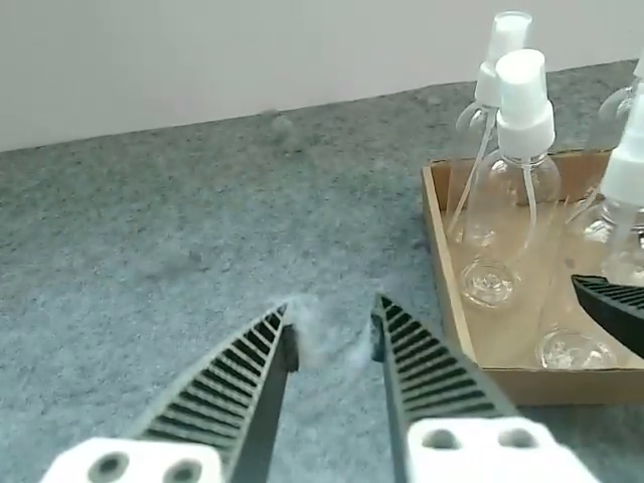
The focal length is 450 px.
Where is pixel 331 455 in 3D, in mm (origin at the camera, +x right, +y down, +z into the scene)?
(5, 104, 220)

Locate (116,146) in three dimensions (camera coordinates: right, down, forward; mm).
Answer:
(-209, -95, 467)

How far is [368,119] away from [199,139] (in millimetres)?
170

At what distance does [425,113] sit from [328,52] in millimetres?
110

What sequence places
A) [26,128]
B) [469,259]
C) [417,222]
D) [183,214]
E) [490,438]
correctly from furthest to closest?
[26,128]
[183,214]
[417,222]
[469,259]
[490,438]

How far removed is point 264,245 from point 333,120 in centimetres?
18.0

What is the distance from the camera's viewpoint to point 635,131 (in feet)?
0.524

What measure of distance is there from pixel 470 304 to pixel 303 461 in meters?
0.131

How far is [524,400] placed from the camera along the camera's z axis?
0.215 m

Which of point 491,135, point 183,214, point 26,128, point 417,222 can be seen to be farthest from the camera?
point 26,128

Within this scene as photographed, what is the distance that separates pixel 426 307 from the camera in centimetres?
27.7

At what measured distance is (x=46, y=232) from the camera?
0.376 metres

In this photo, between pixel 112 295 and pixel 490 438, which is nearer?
pixel 490 438

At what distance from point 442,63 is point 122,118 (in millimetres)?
330

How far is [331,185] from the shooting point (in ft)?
1.236

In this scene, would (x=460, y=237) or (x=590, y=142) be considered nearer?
(x=460, y=237)

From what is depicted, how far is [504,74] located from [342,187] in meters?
0.199

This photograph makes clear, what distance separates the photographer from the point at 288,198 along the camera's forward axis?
0.371m

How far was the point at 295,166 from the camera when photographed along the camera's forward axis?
1.325 feet

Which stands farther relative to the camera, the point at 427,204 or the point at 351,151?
the point at 351,151

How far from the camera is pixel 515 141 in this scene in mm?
196

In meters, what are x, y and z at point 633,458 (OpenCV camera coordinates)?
(0.141, 0.099, 0.203)

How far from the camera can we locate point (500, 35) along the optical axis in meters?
0.219
